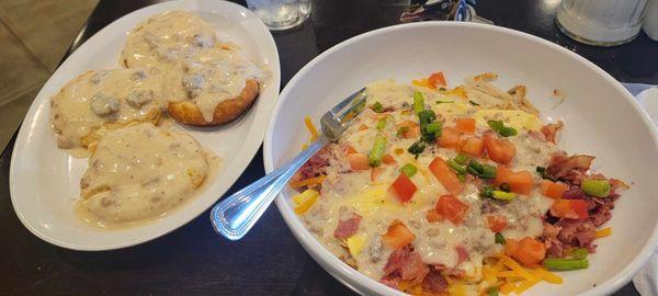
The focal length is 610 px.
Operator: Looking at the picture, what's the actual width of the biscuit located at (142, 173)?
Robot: The estimated width of the biscuit located at (142, 173) is 98 mm.
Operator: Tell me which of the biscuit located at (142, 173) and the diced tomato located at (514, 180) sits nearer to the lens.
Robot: Of the two, the biscuit located at (142, 173) and the diced tomato located at (514, 180), the one nearest the camera is the diced tomato.
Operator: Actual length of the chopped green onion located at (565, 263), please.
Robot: End to end, the chopped green onion located at (565, 263) spans about 25 mm.
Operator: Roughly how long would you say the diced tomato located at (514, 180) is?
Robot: Taking its longest dimension, the diced tomato located at (514, 180) measures about 23 mm.
